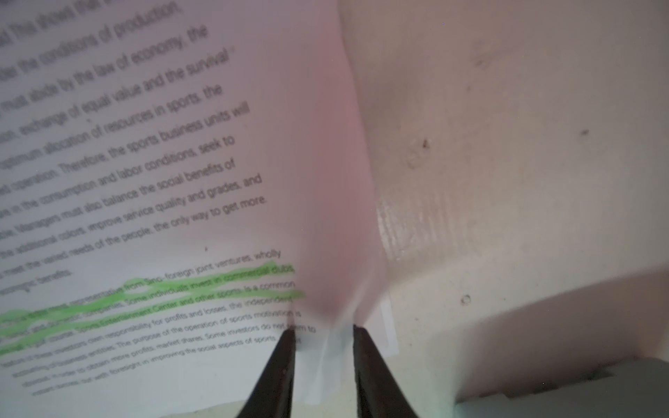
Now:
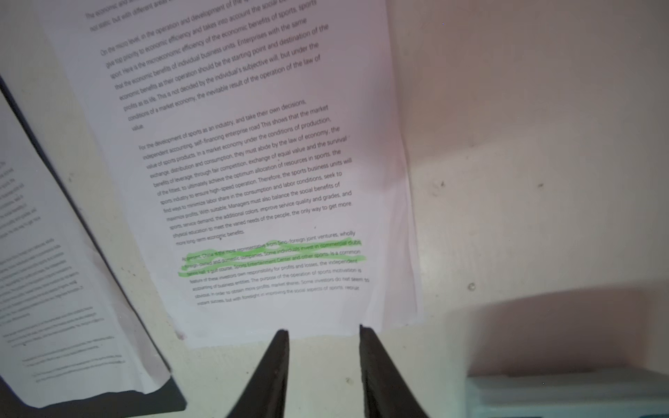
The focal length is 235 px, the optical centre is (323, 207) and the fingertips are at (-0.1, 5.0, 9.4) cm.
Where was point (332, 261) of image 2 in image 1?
[251, 301]
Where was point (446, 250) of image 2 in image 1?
[432, 256]
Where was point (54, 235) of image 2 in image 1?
out of view
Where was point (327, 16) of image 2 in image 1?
out of view
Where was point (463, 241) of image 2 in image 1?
[457, 238]
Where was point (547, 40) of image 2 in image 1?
out of view
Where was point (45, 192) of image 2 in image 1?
out of view
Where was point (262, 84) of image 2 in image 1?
out of view
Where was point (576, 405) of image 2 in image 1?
out of view
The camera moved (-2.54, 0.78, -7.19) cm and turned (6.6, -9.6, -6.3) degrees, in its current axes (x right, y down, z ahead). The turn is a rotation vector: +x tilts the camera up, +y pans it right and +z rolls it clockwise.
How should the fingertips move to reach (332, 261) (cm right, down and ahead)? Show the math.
Match in image 1: (251, 301)
Lens distortion: small
With the camera's turn undone = (251, 301) rotated by (-6.6, 9.6, 6.3) degrees = (278, 323)
Parallax in y = 323 - 261 = 62 px
Pixels from centre = 323 - 207 = 116 px
Depth = (focal length * move down - pixels from centre * move ahead) / parallax = (235 * 0.78 - 116 * (-7.19)) / 62 = (183.3 - (-834.04)) / 62 = 1017.34 / 62 = 16.4 cm
Right of the camera: about 0.7 cm
Down from the camera: about 3.6 cm
From the fingertips = (right, down, depth) - fingertips = (0.7, 3.6, 16.4) - (-0.1, 5.0, 9.4) = (0.8, -1.4, 7.0) cm
Between the fingers? no
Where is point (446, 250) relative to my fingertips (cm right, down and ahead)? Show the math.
Match in image 1: (432, 256)
Lens distortion: small
With the camera's turn undone = (432, 256) rotated by (-6.6, 9.6, 6.3) degrees = (481, 308)
Parallax in y = 308 - 250 = 58 px
Pixels from centre = 308 - 207 = 101 px
Depth = (focal length * move down - pixels from centre * move ahead) / parallax = (235 * 0.78 - 101 * (-7.19)) / 58 = (183.3 - (-726.19)) / 58 = 909.49 / 58 = 15.7 cm
Right of the camera: about 8.3 cm
Down from the camera: about 2.7 cm
From the fingertips = (right, down, depth) - fingertips = (8.3, 2.7, 15.7) - (-0.1, 5.0, 9.4) = (8.4, -2.3, 6.3) cm
Between the fingers? no
